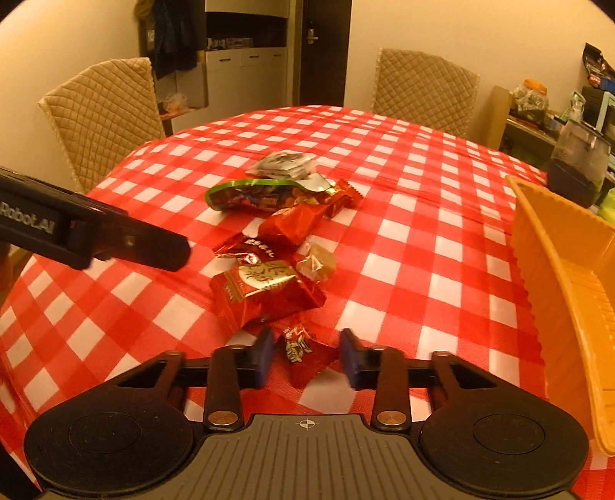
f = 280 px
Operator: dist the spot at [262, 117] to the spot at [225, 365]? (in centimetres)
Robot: approx 56.0 centimetres
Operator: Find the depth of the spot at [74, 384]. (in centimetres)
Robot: It's roughly 13.1 centimetres from the lens.
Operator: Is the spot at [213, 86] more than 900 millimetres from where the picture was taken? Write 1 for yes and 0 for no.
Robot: 1
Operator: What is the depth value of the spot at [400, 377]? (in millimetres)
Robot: About 76 millimetres.
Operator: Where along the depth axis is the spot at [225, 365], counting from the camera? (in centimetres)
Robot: Roughly 8.3 centimetres.
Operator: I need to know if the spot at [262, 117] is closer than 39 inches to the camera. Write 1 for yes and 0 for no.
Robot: 1
